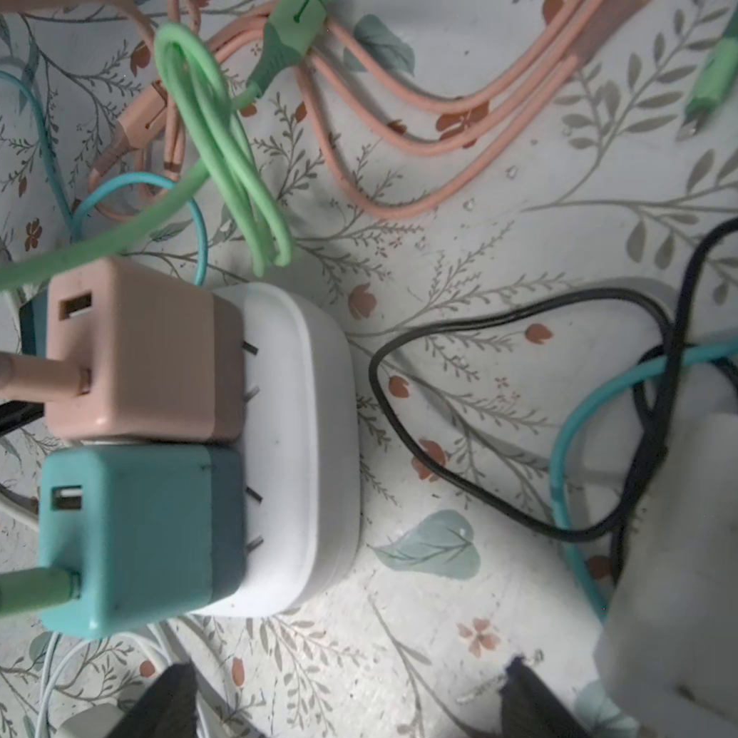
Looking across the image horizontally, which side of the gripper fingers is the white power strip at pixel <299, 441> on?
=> left
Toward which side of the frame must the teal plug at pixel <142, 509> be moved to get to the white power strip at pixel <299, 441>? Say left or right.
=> right
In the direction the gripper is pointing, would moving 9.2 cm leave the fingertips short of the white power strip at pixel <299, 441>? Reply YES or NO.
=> NO
